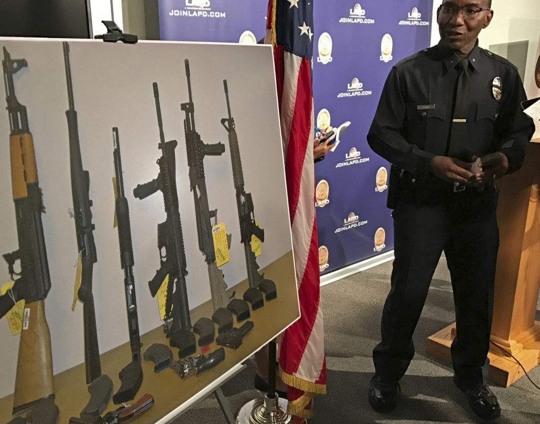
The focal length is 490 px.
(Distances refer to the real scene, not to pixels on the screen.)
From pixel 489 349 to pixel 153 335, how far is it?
1.98 metres

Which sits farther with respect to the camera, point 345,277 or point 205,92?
point 345,277

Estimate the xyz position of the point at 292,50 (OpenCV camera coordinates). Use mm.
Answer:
(76, -549, 1657)

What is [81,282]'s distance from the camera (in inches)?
35.8

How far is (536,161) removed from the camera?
213 centimetres

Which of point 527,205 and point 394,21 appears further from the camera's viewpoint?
point 394,21

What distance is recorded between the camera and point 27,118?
0.82m

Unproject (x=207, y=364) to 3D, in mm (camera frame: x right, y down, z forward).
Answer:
(-154, 375, 1192)

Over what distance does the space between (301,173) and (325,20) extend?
1679 mm

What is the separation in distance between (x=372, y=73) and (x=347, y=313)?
1.65m

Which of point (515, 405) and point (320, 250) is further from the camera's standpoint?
point (320, 250)

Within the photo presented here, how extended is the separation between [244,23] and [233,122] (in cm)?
149

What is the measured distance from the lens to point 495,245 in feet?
6.52

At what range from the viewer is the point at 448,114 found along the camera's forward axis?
1.91 m

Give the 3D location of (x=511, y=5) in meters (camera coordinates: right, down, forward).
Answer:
(2.18, -1.87, 4.46)

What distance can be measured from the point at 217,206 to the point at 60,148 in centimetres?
44

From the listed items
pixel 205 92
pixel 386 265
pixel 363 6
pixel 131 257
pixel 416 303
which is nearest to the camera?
pixel 131 257

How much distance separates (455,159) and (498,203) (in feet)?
2.01

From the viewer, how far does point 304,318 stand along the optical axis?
180cm

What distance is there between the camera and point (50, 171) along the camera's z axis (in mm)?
855

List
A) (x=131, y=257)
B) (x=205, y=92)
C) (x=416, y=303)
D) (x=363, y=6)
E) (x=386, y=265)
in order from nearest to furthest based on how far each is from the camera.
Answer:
(x=131, y=257) → (x=205, y=92) → (x=416, y=303) → (x=363, y=6) → (x=386, y=265)

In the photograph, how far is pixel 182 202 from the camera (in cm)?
112

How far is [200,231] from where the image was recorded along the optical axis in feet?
3.84
